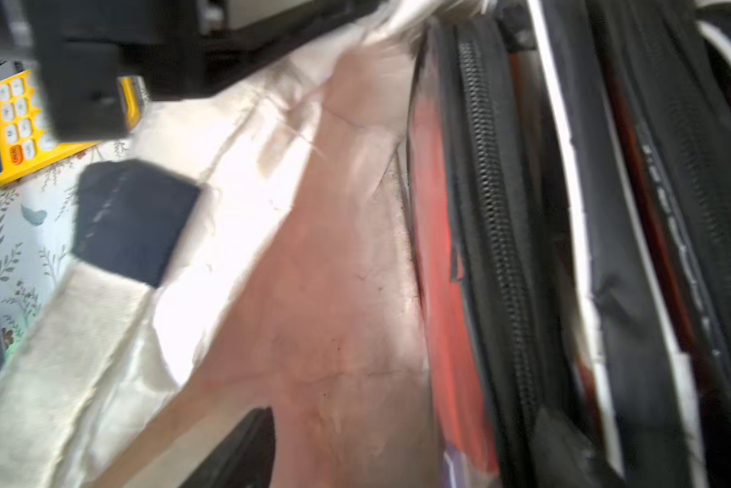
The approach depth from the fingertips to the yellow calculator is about 235 mm.
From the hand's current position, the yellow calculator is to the left.
